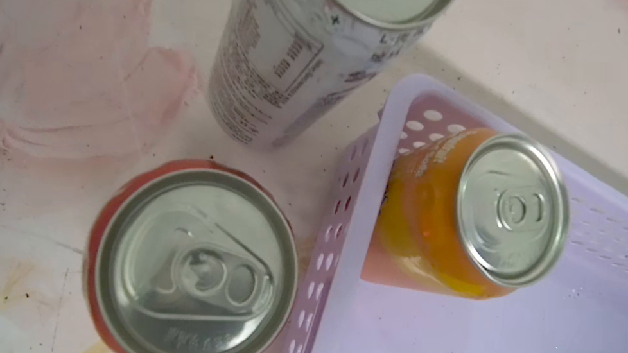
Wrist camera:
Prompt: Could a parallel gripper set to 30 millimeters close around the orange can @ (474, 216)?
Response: No.

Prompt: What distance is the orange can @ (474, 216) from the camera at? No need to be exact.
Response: 157 millimeters.

